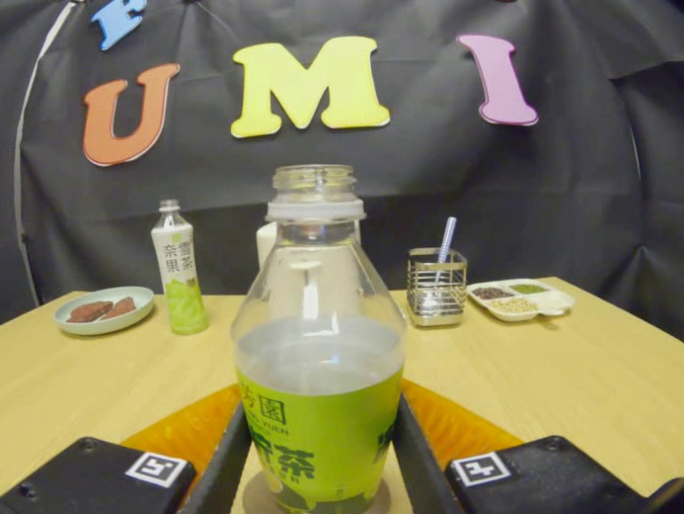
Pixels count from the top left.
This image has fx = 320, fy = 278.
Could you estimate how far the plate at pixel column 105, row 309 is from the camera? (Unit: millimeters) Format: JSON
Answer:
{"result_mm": 465}
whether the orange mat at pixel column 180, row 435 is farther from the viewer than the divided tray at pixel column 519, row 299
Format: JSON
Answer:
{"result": false}
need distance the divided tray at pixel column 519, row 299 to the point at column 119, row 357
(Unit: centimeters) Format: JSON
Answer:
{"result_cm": 59.3}
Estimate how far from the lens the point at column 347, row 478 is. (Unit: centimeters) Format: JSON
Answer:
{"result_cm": 9.9}
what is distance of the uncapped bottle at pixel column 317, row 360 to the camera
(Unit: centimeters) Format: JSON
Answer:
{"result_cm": 9.0}
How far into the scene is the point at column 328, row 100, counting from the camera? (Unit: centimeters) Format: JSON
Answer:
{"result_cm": 60.2}
